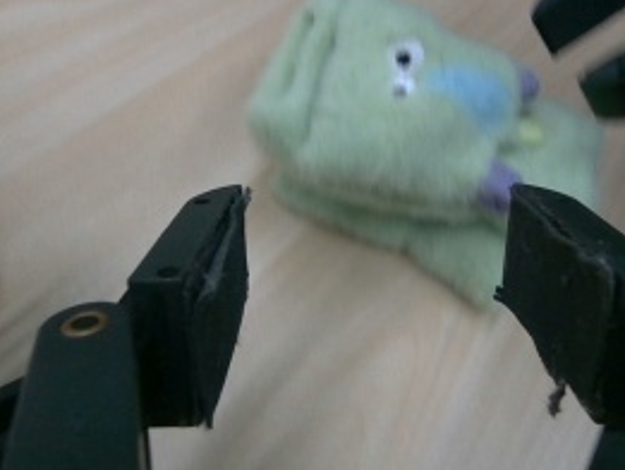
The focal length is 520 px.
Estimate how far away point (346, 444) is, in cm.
14.0
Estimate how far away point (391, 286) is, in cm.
16.9
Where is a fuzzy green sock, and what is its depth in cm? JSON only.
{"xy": [405, 123], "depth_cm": 14.9}
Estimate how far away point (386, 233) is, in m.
0.173
